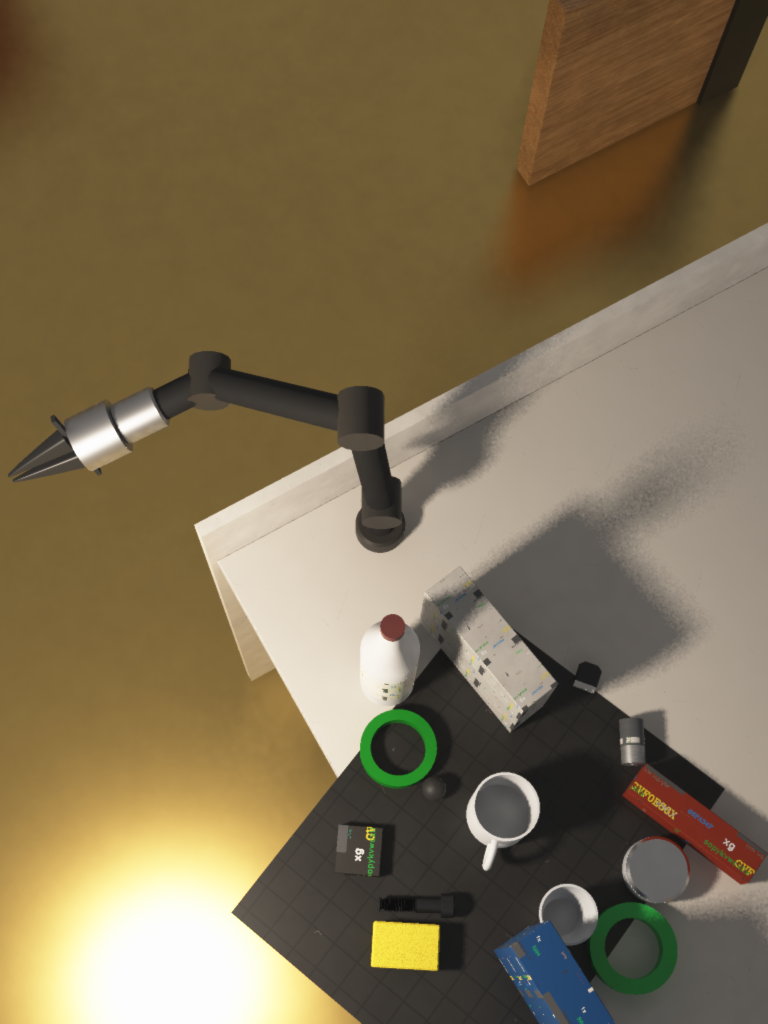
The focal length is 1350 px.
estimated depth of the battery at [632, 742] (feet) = 6.0
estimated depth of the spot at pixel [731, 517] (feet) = 6.5
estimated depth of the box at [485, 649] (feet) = 5.7
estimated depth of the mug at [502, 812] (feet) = 6.0
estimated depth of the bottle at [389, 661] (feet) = 5.5
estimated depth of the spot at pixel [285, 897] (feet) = 5.9
